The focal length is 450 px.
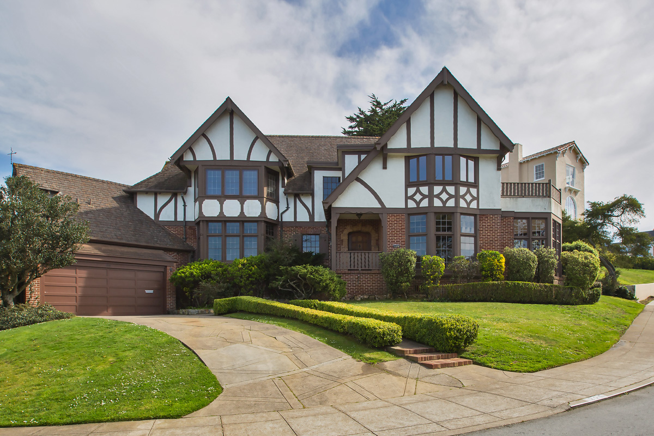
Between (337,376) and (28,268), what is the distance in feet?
39.0

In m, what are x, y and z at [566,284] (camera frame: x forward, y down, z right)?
(17.94, 2.68, 9.62)

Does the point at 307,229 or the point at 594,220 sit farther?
the point at 594,220

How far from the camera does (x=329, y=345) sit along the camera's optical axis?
10.8m

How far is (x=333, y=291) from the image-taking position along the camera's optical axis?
18891 millimetres

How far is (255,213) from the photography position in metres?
22.4

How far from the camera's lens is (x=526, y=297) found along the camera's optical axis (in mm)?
17281

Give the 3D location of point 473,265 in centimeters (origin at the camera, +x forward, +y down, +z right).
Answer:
(1966, 210, 647)

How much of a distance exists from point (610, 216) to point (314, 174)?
26001 mm

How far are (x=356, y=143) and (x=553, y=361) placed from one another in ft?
62.7

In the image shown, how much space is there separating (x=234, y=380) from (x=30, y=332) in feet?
22.6

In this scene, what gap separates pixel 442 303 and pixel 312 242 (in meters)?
8.83

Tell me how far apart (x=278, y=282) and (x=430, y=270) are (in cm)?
659

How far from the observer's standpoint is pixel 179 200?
2392cm

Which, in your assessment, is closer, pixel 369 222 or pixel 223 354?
pixel 223 354

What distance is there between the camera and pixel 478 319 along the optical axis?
1319 centimetres

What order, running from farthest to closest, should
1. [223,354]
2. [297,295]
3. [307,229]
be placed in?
[307,229] → [297,295] → [223,354]

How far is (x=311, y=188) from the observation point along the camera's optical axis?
942 inches

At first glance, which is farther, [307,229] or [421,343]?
[307,229]

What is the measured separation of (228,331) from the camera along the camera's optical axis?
12.3m

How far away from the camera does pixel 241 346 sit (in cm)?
1061

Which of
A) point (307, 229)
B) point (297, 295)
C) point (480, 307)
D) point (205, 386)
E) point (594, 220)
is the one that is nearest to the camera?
point (205, 386)

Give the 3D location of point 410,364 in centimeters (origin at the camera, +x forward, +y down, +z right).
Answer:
(950, 311, 178)
